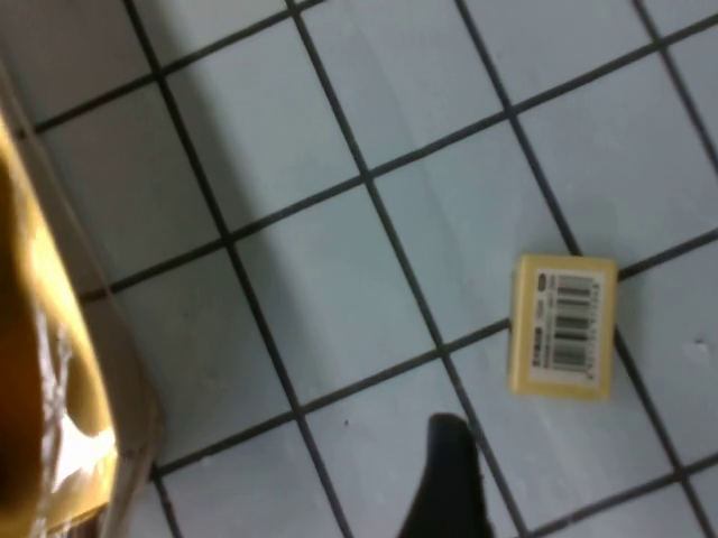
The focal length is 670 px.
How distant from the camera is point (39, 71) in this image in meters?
0.205

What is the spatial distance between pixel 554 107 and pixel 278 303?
0.322ft

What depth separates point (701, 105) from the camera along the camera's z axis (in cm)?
19.0

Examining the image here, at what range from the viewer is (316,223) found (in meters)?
0.199

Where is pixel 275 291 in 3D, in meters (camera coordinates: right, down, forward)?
(-0.022, 0.005, 0.199)

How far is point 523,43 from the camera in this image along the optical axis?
0.193 m

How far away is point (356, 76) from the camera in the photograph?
20.1 cm

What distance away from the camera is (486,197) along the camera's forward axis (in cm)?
19.7

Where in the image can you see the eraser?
[562,326]

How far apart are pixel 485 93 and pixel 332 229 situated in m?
0.059

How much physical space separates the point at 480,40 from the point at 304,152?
60 mm

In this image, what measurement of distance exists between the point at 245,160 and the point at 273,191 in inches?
0.49

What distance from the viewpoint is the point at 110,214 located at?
8.01 inches

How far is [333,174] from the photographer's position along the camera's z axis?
19.9 centimetres

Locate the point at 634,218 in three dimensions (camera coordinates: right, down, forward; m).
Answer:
(0.080, -0.017, 0.191)
